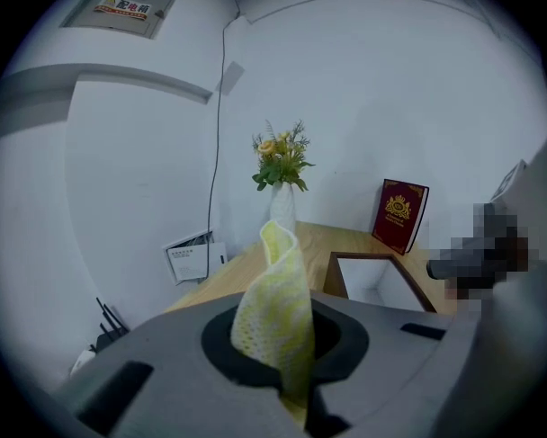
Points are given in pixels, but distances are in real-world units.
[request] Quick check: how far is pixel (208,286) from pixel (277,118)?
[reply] 70.2 centimeters.
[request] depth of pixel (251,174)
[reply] 68.3 centimeters.
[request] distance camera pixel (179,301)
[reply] 22.7 centimeters.
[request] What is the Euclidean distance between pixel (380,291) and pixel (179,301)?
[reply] 41.3 centimeters.
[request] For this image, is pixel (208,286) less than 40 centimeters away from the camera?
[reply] Yes.
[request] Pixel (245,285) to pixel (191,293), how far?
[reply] 12.2 centimeters.
